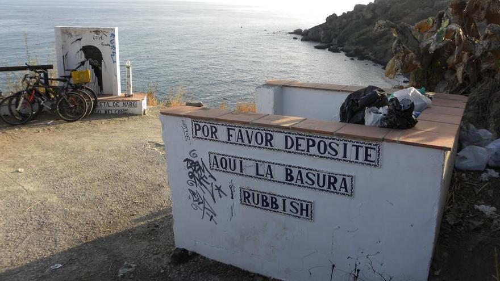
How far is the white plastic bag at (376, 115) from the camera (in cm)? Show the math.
Opposite edges: (364, 111), (387, 111)
True size ≈ 19.1 cm
Size in pixels = 387 - 364 = 23 px
Focal length ≈ 440 px
Distance = focal length * true size / size in pixels = 440 * 19.1 / 23 = 365.4 cm
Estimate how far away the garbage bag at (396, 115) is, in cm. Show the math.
Opposite edges: (379, 121), (417, 121)
True size ≈ 29.7 cm
Size in pixels = 417 - 379 = 38 px
Distance = focal length * true size / size in pixels = 440 * 29.7 / 38 = 343.9 cm
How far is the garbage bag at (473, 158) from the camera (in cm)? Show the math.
Opposite edges: (455, 158), (488, 158)
True size ≈ 38.8 cm
Size in pixels = 488 - 455 = 33 px
Distance = focal length * true size / size in pixels = 440 * 38.8 / 33 = 517.3 cm
